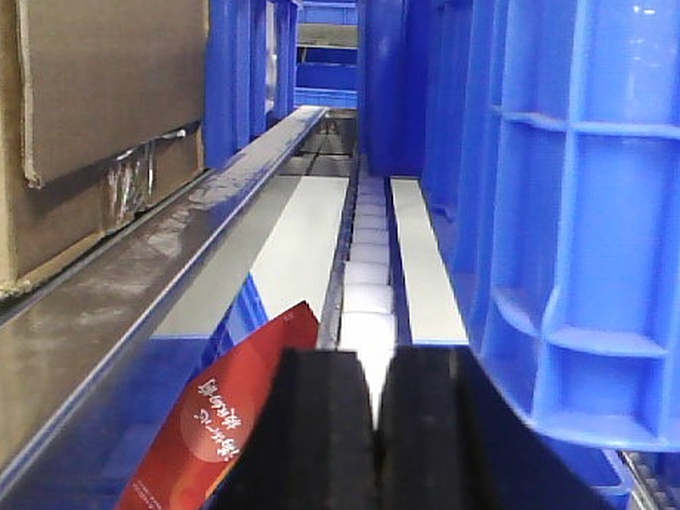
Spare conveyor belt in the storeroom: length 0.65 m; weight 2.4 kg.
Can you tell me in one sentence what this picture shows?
A dark gripper points down a narrow track with a row of white rollers, with blue plastic bins on the right, brown cardboard on the left, and a red item with white writing near the gripper.

Work out how far the spot at <664, 328> is from the camera's viewpoint. Give it in centimetres.
18.8

How far from the camera would you say the blue plastic bin seen at <640, 151> is (centimetres)?
17.9

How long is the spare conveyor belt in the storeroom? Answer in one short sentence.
The spare conveyor belt is 0.65 m long.

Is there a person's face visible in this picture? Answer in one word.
No

Between the spot at <671, 178> and the spot at <155, 158>, which is nearer the lens?
spot at <671, 178>

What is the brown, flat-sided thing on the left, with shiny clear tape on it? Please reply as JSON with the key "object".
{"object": "cardboard box"}

Guess how far the spot at <179, 287> is from the lens. Give it in centimetres.
27.9

